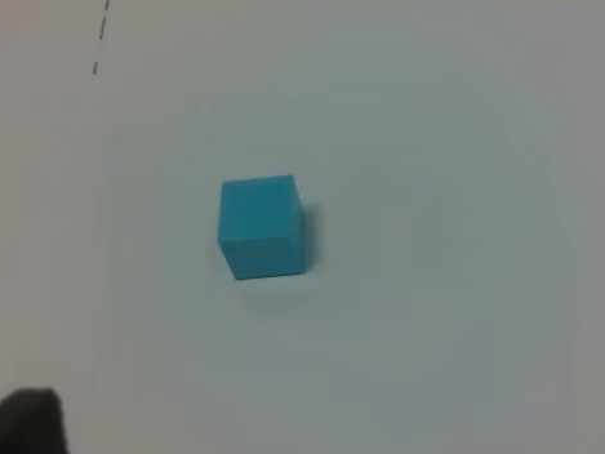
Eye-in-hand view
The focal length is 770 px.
Quick one: fingertip distance to the blue cube at pixel (262, 226)?
=> 28.9 centimeters.
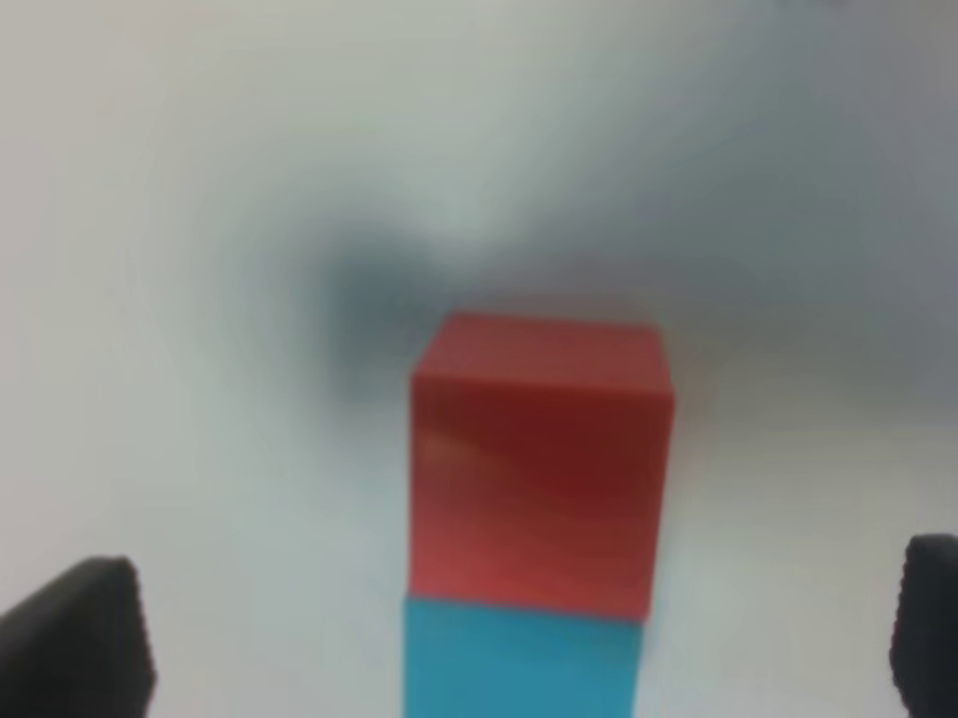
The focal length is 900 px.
Quick one: fingertip distance to the red cube at pixel (542, 449)?
=> 3.3 centimeters.
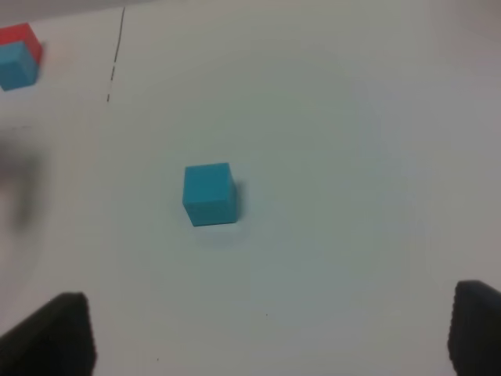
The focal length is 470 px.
Quick one: fingertip distance to the cyan-blue cube at pixel (209, 193)?
=> 28.9 centimeters.
